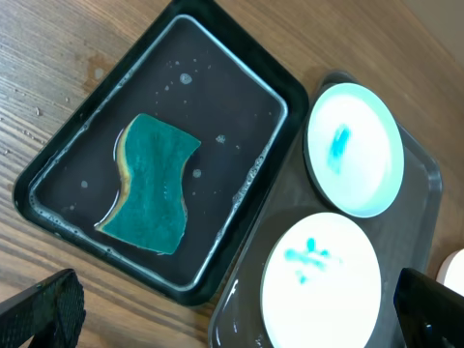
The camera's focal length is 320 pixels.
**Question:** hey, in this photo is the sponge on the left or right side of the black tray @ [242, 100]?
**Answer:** Left.

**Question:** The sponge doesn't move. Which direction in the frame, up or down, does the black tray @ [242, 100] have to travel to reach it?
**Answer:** Down.

